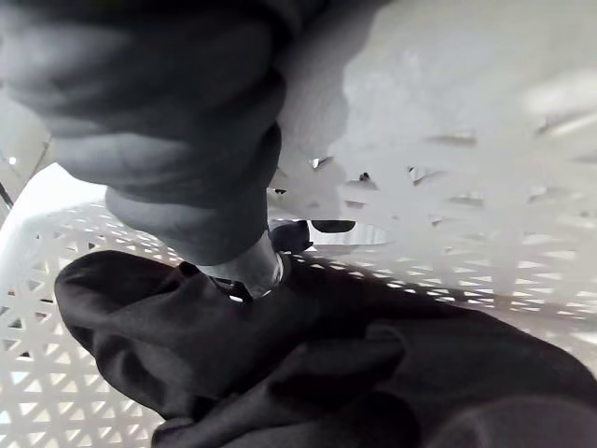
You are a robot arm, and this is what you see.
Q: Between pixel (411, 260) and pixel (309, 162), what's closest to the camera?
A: pixel (309, 162)
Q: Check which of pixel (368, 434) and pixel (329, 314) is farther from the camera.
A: Pixel (329, 314) is farther.
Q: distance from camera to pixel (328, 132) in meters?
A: Looks like 0.062 m.
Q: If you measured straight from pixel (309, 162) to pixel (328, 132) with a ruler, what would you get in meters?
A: About 0.012 m apart.
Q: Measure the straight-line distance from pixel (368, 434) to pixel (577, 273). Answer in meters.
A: About 0.083 m, straight-line.
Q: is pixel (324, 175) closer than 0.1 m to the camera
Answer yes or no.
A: yes
